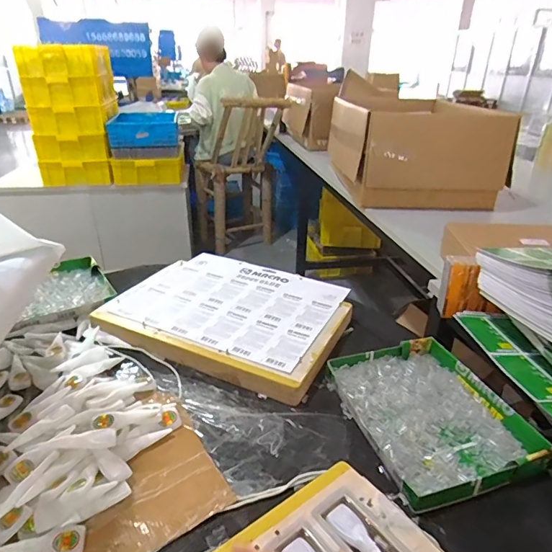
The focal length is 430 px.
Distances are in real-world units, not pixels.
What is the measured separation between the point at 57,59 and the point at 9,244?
1.860m

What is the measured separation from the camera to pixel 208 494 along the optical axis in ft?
1.642

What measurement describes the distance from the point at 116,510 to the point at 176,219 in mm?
2187

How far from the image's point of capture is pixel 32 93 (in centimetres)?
215.5

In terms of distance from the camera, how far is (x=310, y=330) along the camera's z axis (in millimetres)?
750

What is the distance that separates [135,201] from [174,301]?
1.811 metres

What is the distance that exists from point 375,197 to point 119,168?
5.078ft

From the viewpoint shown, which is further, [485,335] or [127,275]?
[127,275]

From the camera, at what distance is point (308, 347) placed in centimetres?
70.3

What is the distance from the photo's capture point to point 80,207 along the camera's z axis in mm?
2412

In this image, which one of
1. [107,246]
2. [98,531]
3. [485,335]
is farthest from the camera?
[107,246]

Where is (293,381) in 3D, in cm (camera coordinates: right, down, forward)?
(2.6, 15.6, 63.1)

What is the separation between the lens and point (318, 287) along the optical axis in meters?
0.886

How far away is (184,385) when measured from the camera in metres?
0.668

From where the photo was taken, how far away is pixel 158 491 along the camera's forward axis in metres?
0.502

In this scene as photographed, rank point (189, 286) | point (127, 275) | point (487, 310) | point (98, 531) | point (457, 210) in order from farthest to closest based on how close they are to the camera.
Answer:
point (457, 210), point (127, 275), point (189, 286), point (487, 310), point (98, 531)

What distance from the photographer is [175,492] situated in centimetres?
50.2

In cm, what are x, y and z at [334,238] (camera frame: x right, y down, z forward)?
(35.8, -23.0, 262.7)

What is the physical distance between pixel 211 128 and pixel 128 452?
96.65 inches

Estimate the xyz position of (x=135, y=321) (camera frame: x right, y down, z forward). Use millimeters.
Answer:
(-248, 80, 756)

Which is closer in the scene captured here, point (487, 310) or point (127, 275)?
point (487, 310)

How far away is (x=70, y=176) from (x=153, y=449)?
2.177m
